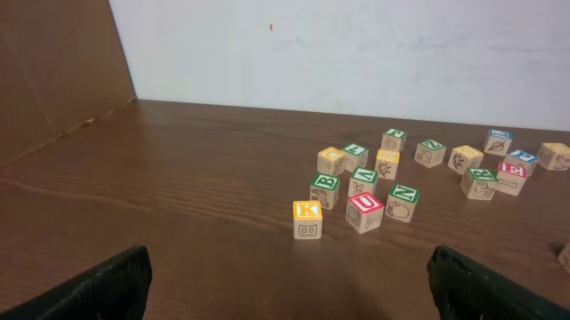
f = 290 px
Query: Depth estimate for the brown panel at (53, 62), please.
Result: approx. 20.0 inches
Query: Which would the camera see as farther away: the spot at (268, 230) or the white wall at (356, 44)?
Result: the white wall at (356, 44)
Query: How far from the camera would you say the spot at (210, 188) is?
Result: approx. 15.7 inches
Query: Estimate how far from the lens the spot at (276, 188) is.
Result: approx. 15.6 inches
